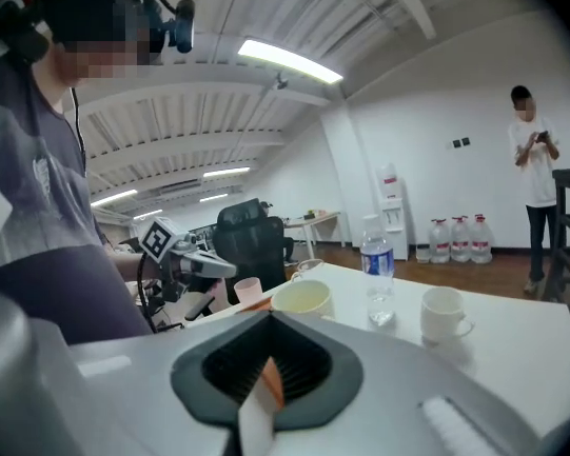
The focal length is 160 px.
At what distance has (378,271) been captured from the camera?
0.274m

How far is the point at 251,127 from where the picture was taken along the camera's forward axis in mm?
3001

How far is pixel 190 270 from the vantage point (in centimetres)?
25.0

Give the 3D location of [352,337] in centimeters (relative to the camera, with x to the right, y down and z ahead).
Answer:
(3.5, 5.6, 6.9)

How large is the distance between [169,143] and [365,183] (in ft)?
11.322

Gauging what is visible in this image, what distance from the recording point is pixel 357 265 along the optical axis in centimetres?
221.2

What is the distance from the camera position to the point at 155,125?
1850 millimetres

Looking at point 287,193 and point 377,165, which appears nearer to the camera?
point 377,165

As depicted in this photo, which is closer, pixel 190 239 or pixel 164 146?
pixel 190 239

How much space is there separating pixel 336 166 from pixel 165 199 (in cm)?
495.6

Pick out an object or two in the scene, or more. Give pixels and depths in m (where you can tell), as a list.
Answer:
- pink cup (248, 290): 0.410 m
- cream cup (300, 298): 0.246 m
- water bottle (377, 265)
- white cup (444, 314)

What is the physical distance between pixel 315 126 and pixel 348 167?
1.169 metres

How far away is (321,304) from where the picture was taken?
0.574ft

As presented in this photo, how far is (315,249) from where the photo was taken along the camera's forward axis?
3.602 metres

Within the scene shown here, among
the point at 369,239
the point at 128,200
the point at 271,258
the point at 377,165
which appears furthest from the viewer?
the point at 128,200

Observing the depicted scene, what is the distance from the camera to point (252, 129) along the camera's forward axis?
3053 mm

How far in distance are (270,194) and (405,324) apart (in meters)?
4.645

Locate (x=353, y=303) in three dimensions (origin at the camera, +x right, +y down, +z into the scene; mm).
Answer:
(184, 200, 382)
